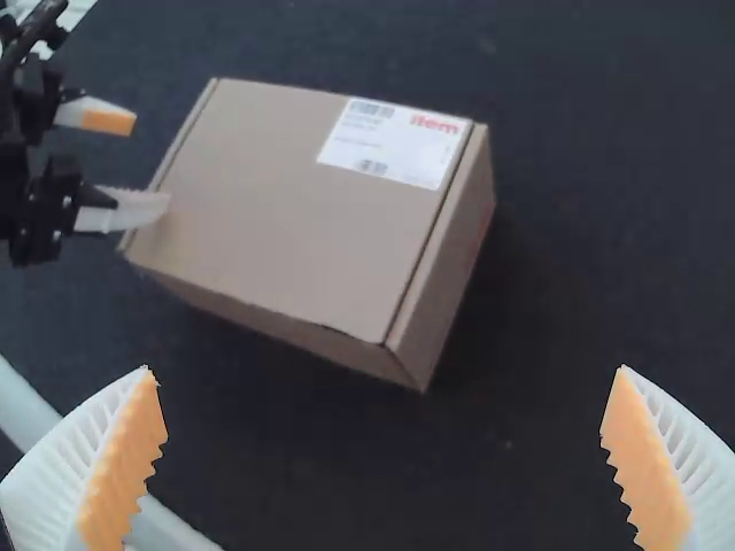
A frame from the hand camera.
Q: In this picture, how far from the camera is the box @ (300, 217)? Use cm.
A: 31.5 centimetres
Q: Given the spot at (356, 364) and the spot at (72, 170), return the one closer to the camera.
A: The spot at (72, 170)
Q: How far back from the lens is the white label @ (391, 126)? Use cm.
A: 32.5 centimetres
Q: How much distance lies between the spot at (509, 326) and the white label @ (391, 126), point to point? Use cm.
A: 13.1 centimetres
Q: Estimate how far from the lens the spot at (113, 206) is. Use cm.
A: 30.8 centimetres
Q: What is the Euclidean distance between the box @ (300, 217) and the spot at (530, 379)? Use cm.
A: 15.3 centimetres
